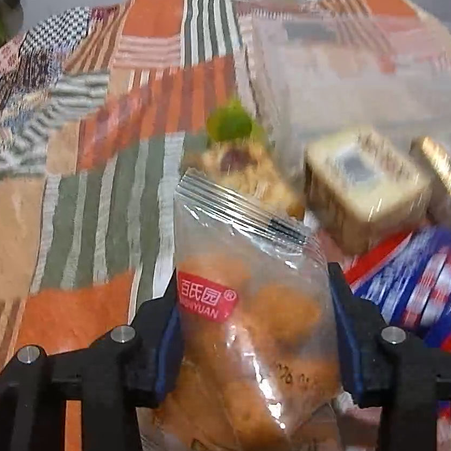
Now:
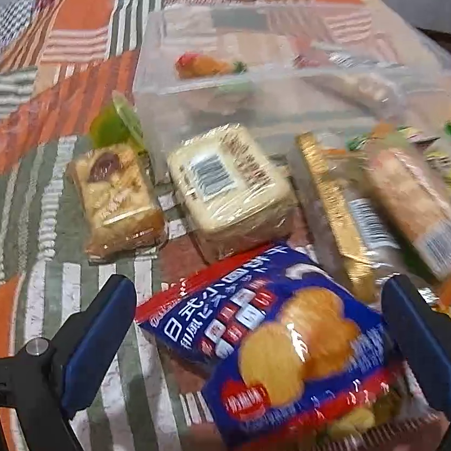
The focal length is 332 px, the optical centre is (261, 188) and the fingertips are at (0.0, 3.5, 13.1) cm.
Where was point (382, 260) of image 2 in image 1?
out of view
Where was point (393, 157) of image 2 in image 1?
out of view
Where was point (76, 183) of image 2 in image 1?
[206, 175]
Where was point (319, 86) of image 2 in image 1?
[414, 96]
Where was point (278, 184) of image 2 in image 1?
[419, 175]
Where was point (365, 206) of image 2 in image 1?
out of view
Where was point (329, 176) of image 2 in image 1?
out of view
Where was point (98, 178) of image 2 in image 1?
[229, 171]
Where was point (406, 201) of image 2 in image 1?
out of view
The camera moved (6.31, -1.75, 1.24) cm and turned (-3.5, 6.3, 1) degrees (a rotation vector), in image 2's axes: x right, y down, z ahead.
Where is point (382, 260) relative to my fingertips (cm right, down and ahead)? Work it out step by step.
In image 1: out of view, so can't triangulate
Depth by eye ≈ 15.0 cm
Right of the camera ≈ 5.9 cm
Down from the camera ≈ 3.5 cm
From the fingertips = (right, down, depth) - fingertips = (5.9, 3.5, 15.0) - (0.0, 3.5, 13.1) = (5.9, 0.0, 1.9) cm
Between the fingers? no
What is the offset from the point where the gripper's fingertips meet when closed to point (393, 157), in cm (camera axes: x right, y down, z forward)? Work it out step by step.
In image 1: out of view, so can't triangulate
Depth by eye ≈ 16.4 cm
Right of the camera ≈ 7.0 cm
Down from the camera ≈ -1.6 cm
From the fingertips = (right, down, depth) - fingertips = (7.0, -1.6, 16.4) - (0.0, 3.5, 13.1) = (7.0, -5.1, 3.3) cm
Between the fingers? no
